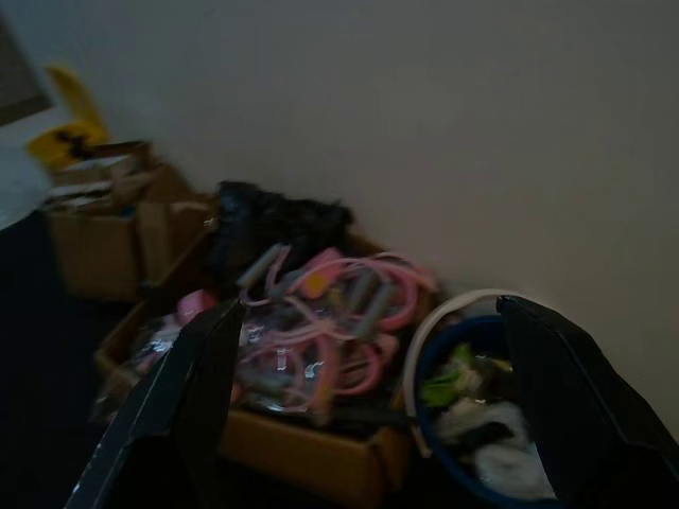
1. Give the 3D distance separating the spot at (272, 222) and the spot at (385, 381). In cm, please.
around 37.2 cm
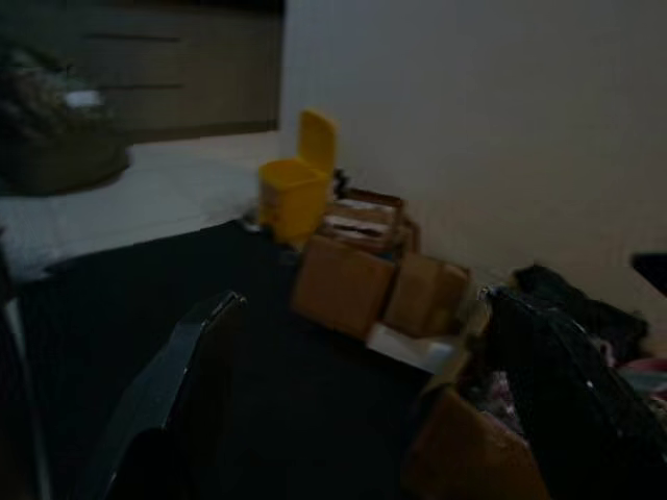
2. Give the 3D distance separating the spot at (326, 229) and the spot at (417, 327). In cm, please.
around 34.9 cm
